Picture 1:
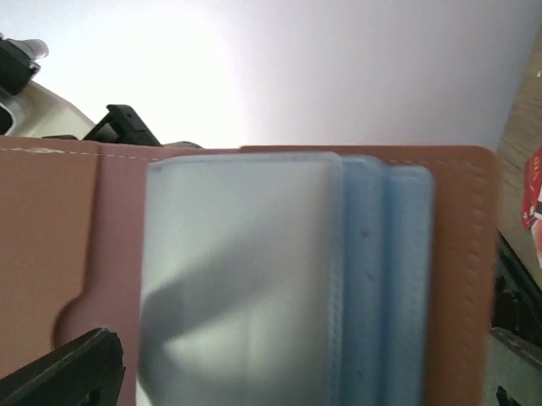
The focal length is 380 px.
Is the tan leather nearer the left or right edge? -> right
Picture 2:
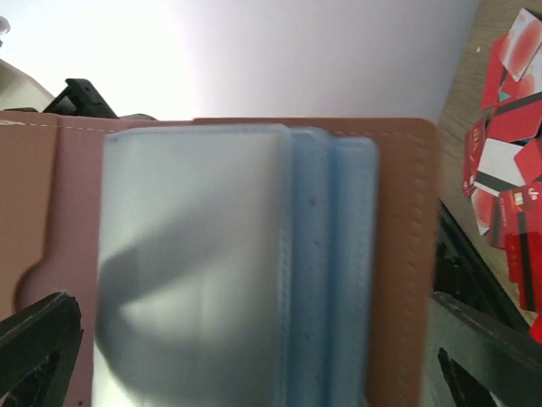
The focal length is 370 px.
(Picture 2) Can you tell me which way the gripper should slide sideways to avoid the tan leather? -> left
